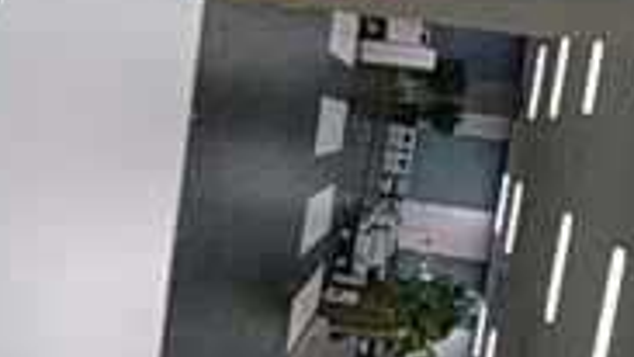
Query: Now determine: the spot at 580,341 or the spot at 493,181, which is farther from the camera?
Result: The spot at 493,181.
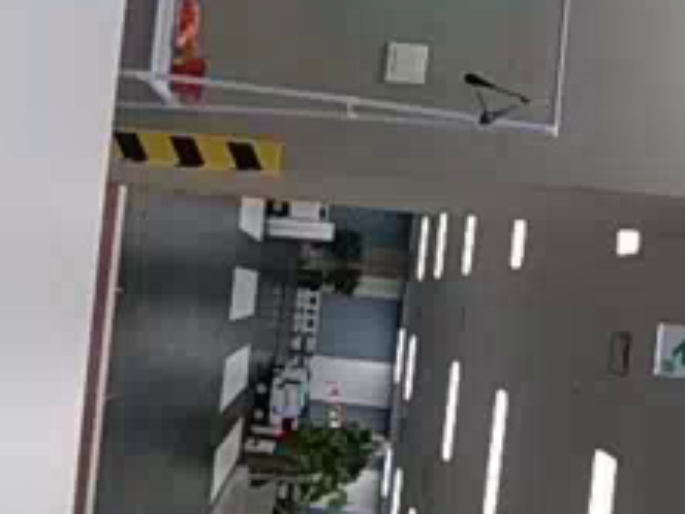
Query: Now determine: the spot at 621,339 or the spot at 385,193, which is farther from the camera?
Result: The spot at 621,339.
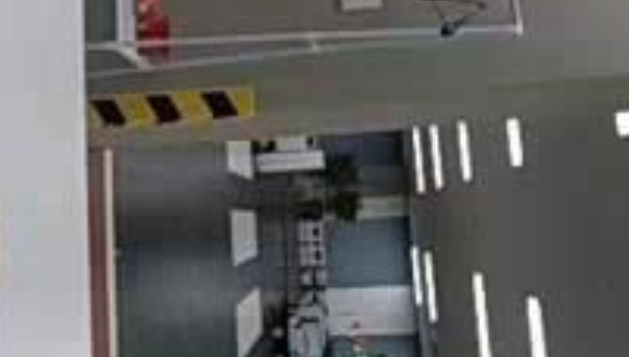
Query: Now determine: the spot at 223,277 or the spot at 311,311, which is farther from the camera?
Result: The spot at 311,311.
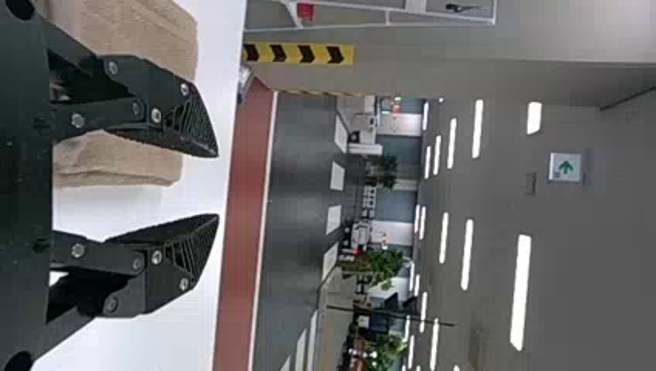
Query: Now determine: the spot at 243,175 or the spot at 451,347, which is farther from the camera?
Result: The spot at 451,347.
